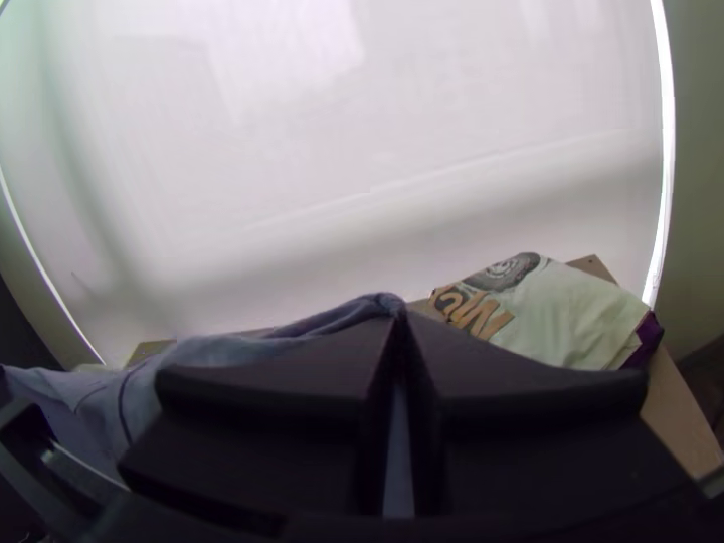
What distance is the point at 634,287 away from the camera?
0.718 metres

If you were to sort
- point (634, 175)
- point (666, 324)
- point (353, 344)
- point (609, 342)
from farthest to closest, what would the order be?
1. point (666, 324)
2. point (634, 175)
3. point (609, 342)
4. point (353, 344)

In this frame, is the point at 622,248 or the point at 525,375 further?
the point at 622,248

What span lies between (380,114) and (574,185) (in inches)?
16.30

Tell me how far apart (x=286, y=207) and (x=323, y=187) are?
0.289 ft

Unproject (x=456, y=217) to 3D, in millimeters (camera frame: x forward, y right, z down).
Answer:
(647, 182, -103)

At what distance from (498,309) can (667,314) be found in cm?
75.8

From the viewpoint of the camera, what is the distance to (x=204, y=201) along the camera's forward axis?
66.5cm

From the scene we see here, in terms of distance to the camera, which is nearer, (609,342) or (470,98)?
(609,342)

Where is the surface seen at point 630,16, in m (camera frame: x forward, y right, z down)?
(0.366, 0.504, -0.477)

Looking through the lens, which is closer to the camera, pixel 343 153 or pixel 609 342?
pixel 609 342

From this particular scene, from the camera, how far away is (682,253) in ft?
2.024

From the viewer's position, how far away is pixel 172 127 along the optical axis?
1.894 feet

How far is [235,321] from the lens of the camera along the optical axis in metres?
0.840

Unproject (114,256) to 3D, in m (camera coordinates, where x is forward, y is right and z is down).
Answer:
(0.773, -0.687, -0.016)

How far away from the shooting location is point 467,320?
474 mm

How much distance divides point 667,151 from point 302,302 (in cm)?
91.3

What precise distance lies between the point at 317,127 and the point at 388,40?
0.196m

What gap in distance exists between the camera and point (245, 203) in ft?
2.172

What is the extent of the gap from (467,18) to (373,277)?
0.537 meters

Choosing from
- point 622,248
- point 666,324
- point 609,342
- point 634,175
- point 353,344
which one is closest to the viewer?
point 353,344

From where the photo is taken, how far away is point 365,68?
1.657ft

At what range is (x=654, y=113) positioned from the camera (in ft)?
1.543
